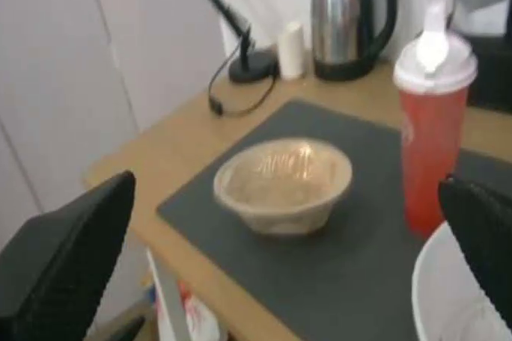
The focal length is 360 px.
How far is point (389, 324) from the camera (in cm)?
42.3
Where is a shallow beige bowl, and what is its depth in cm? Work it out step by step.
Location: (284, 182)
Opposite edges: (213, 186), (349, 186)
Size in the image = 349 - 213 = 136 px
Real size ≈ 20.5 cm
Distance from the camera = focal length × real size / size in the image = 360 × 20.5 / 136 = 54.3 cm
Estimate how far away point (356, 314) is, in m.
0.441
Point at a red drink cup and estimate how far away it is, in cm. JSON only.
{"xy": [434, 131], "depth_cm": 42.8}
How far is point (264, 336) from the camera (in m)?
0.445
